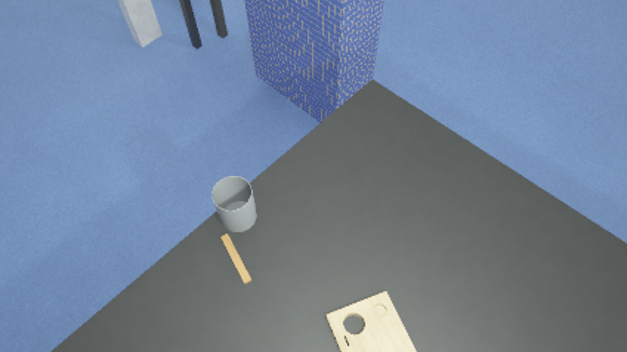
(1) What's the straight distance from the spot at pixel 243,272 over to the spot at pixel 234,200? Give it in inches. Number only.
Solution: 7
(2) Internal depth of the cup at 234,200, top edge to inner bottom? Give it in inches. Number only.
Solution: 4
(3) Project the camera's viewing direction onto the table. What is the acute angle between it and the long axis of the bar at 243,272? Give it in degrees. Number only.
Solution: 30
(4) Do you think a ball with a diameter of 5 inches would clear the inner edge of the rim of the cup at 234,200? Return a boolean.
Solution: false
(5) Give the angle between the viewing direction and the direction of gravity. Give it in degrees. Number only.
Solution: 32
